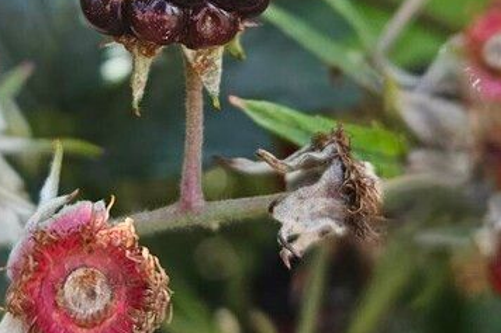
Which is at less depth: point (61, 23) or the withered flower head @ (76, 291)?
Should be the withered flower head @ (76, 291).
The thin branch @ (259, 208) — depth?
Depth: 13.3 centimeters.
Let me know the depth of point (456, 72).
Roughly 16.1 centimeters.
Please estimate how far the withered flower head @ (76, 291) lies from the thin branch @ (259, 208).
1.5 centimeters or so.
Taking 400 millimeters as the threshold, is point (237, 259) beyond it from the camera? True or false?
False
